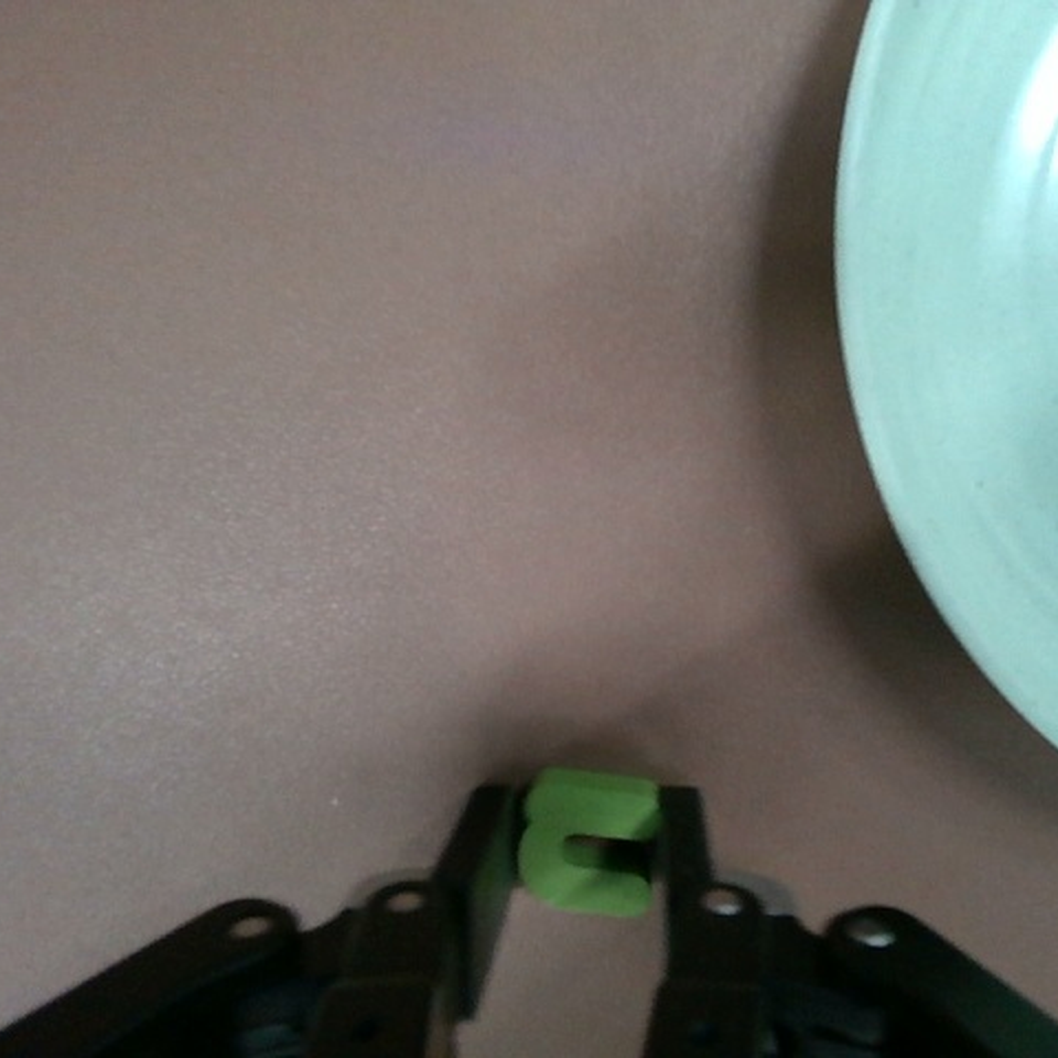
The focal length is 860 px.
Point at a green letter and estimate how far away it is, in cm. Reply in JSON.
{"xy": [571, 876], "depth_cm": 14.6}
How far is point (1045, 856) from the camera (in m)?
0.159
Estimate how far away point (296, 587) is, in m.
0.150
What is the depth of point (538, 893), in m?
0.147
